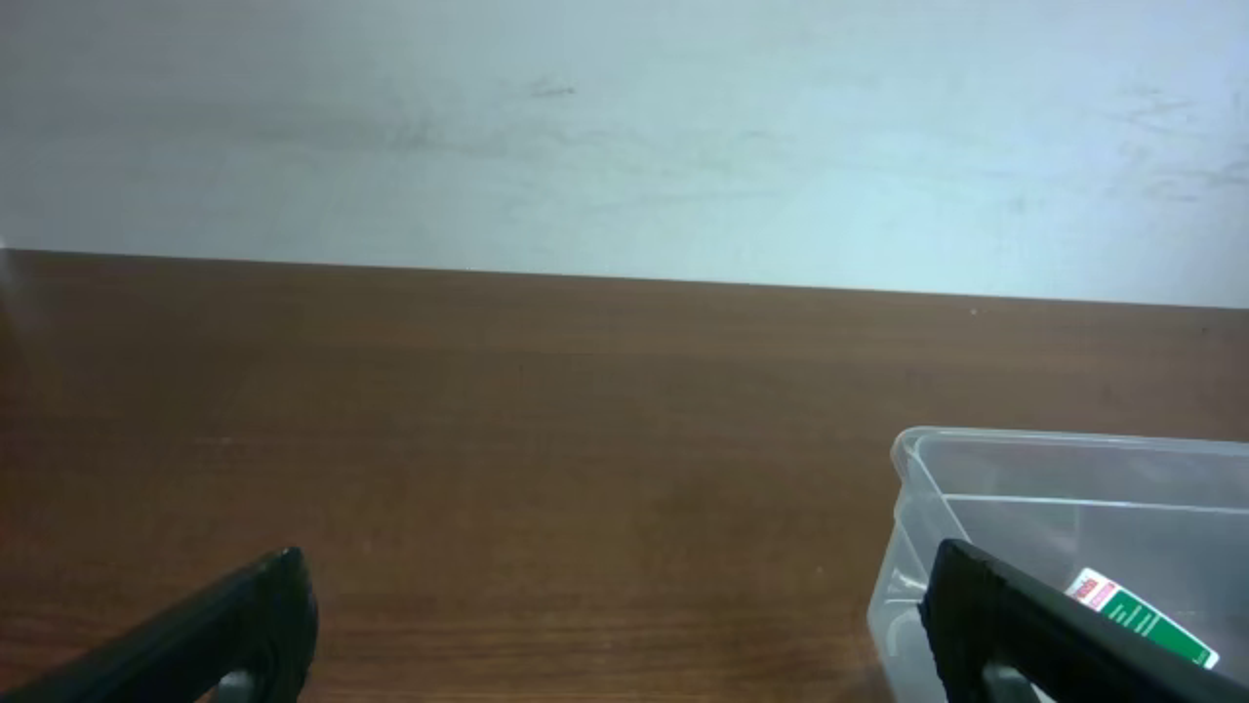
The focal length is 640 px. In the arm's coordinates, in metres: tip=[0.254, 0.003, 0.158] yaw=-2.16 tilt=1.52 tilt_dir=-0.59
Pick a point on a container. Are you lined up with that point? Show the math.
Container: pixel (1125, 506)
Where the gripper would land if lowered straight down: below the picture
Error right in the picture: about 0.224 m
Error up in the picture: about 0.139 m
Picture right, in the arm's axes = (cos(yaw), sin(yaw)) = (cos(-2.16), sin(-2.16)) = (-0.556, -0.831)
Picture up, in the arm's axes = (-sin(yaw), cos(yaw)) = (0.831, -0.556)
Move = error right * picture right + error up * picture up = 0.224 * (-0.556, -0.831) + 0.139 * (0.831, -0.556) = (-0.009, -0.263) m
New position = tip + move = (0.254, 0.003) + (-0.009, -0.263) = (0.245, -0.260) m
Distance to move = sqrt((-0.009)^2 + (-0.263)^2) = 0.263 m
Lined up (within 0.02 m)? 0.263 >= 0.02, so no
